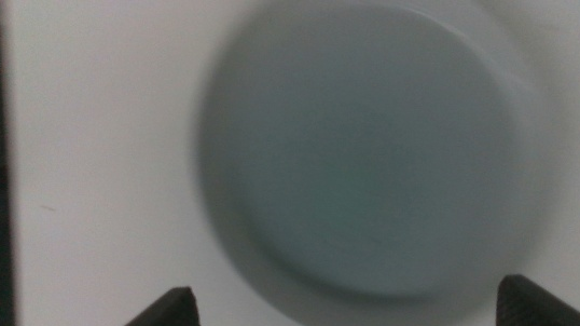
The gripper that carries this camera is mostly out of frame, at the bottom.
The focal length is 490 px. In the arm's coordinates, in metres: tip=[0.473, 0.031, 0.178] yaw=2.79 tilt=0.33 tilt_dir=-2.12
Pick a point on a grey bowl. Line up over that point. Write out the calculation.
Grey bowl: at (368, 162)
Going straight down, the gripper lands at: (327, 243)
Offset right in the picture ≈ 0.023 m
Offset up in the picture ≈ 0.044 m
Picture right, in the arm's axes = (cos(yaw), sin(yaw)) = (cos(2.79), sin(2.79)) = (-0.939, 0.344)
Picture up, in the arm's axes = (-sin(yaw), cos(yaw)) = (-0.344, -0.939)
Move = offset right × picture right + offset up × picture up = 0.023 × (-0.939, 0.344) + 0.044 × (-0.344, -0.939) = (-0.037, -0.033) m
New position = tip + move = (0.473, 0.031) + (-0.037, -0.033) = (0.436, -0.002) m
Length of the move = √((-0.037)² + (-0.033)²) = 0.050 m
Lined up to begin with (within 0.02 m)? 0.050 ≥ 0.02, so no
